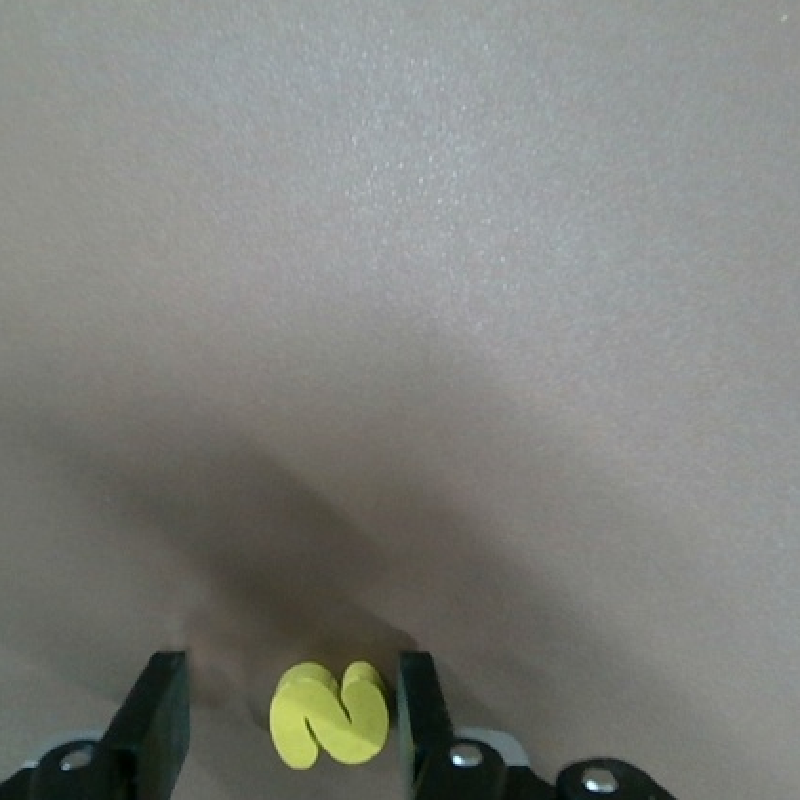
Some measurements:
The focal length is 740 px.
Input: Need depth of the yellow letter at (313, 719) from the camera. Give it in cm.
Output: 15.3
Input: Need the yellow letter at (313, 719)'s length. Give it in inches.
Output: 1.0
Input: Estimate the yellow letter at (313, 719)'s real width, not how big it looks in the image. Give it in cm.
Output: 1.7
